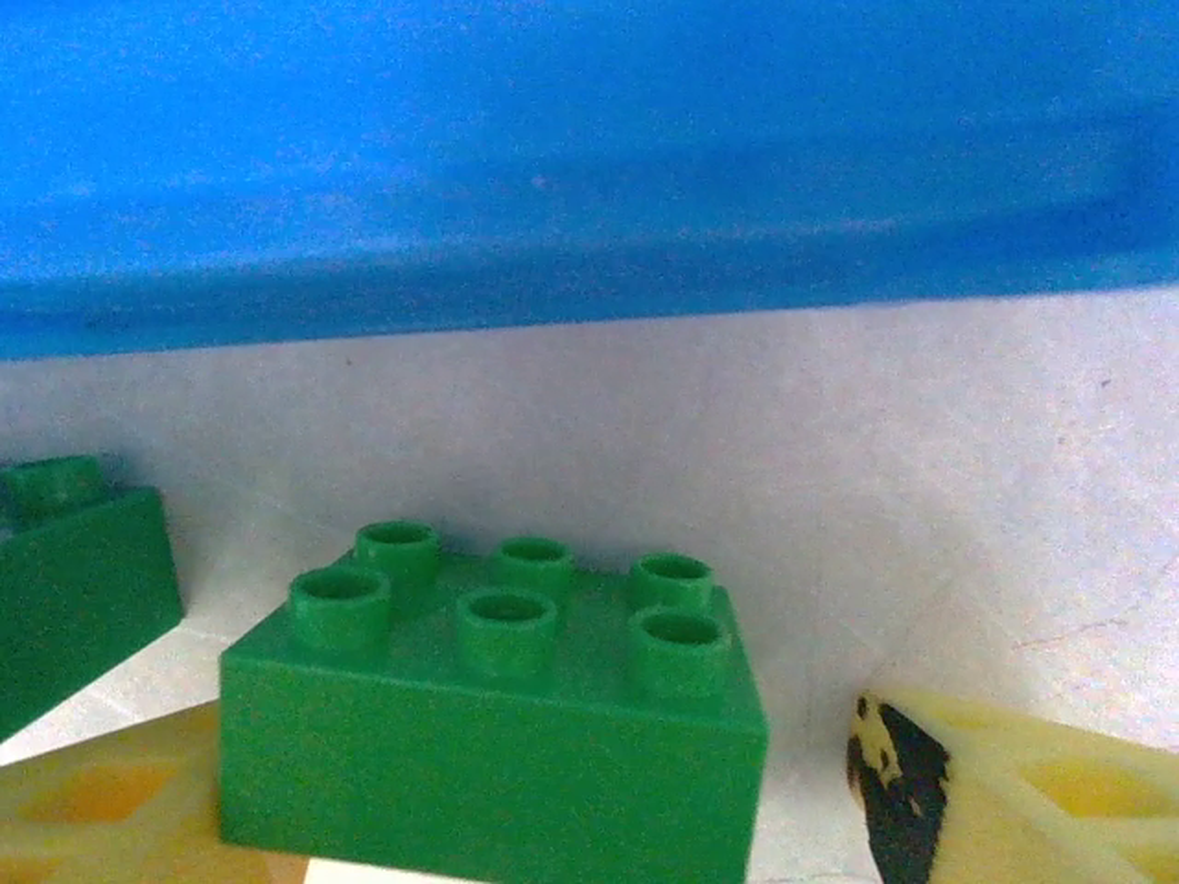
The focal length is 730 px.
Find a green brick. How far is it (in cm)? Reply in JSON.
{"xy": [498, 709], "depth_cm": 6.1}
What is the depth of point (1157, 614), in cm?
8.5
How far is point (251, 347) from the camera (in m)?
0.089
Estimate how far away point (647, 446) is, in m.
0.087
